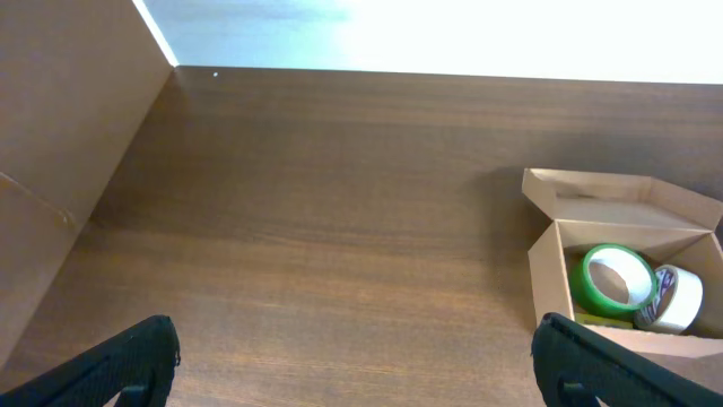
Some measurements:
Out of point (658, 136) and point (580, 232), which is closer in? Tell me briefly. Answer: Point (580, 232) is nearer the lens.
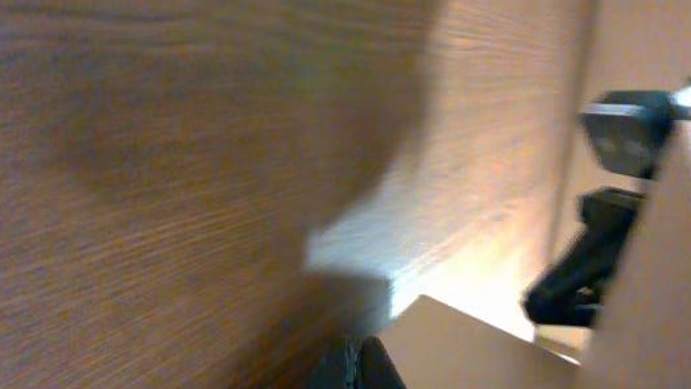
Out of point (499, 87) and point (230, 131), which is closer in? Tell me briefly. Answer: Point (230, 131) is nearer the lens.
